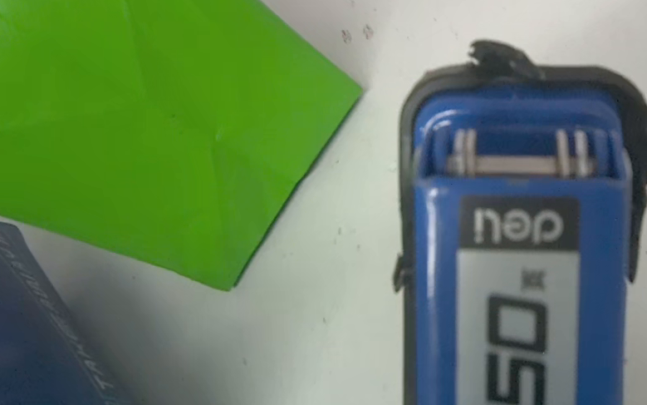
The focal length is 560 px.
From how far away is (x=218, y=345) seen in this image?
25.0 centimetres

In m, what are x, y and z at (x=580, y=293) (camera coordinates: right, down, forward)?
(0.028, 0.009, 0.057)

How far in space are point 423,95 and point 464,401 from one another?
33 millimetres

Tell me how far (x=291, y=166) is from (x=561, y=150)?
7.60 inches

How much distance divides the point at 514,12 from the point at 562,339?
0.19m

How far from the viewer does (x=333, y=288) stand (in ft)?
0.74

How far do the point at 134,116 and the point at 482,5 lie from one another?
142 mm

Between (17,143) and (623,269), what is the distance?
17.6 cm

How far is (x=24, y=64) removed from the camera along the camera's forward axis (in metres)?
0.18

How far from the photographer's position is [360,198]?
23.2cm

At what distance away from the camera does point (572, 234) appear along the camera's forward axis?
56mm

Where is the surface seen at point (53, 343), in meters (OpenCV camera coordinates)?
(-0.103, 0.051, 0.272)

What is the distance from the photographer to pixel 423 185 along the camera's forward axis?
6.1 centimetres

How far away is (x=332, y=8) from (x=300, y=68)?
77 mm

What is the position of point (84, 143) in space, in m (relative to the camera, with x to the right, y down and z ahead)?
(-0.069, -0.018, 0.195)

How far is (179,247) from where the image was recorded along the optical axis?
23.4cm

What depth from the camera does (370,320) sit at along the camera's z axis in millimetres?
208

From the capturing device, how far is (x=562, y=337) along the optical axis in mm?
58
